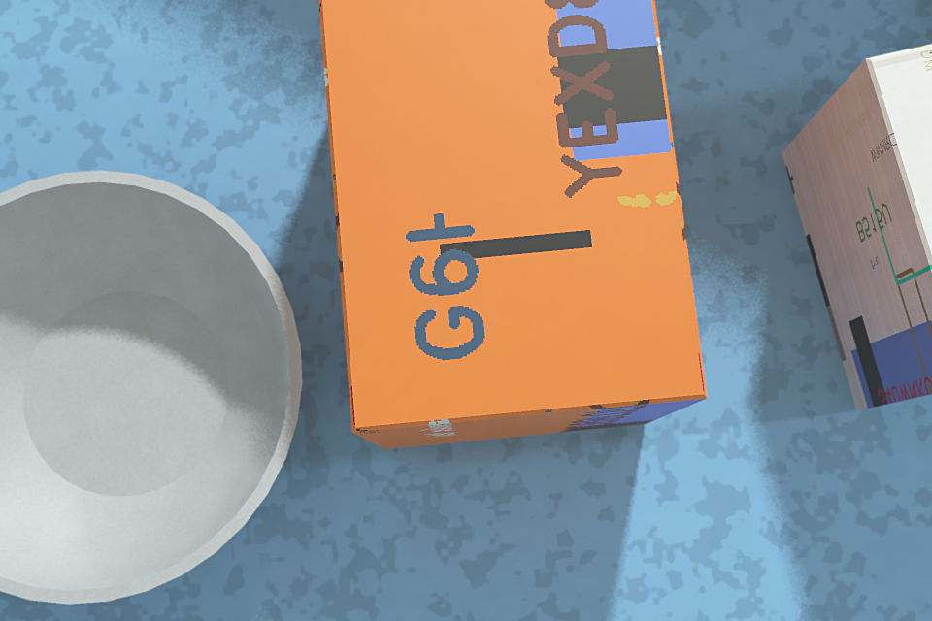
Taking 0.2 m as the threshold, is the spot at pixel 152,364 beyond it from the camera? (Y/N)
Y
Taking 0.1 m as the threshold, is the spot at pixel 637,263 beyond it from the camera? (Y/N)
Y
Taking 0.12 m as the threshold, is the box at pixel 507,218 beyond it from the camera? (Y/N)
Y
